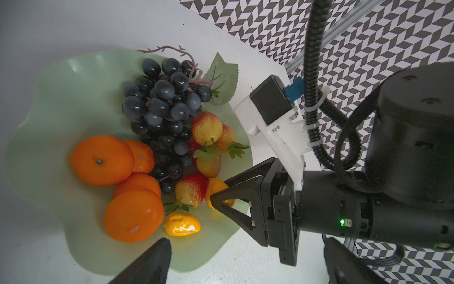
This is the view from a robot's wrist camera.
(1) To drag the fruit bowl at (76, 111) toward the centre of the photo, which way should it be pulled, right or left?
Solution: right
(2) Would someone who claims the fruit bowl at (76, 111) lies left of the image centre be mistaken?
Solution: no
